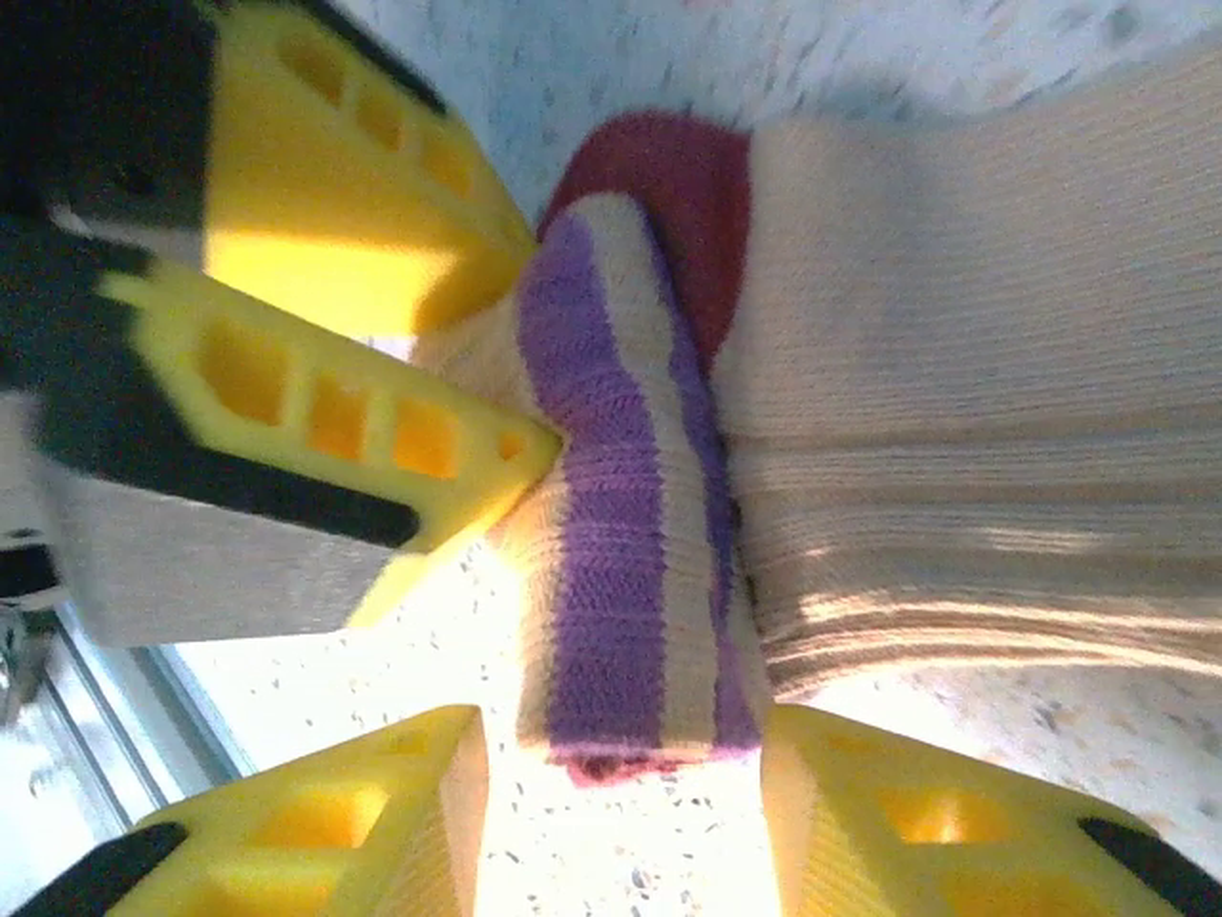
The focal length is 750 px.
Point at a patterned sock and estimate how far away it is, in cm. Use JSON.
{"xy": [957, 329], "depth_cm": 10.8}
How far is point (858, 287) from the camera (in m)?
0.111
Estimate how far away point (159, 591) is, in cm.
8.9
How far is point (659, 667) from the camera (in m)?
0.094
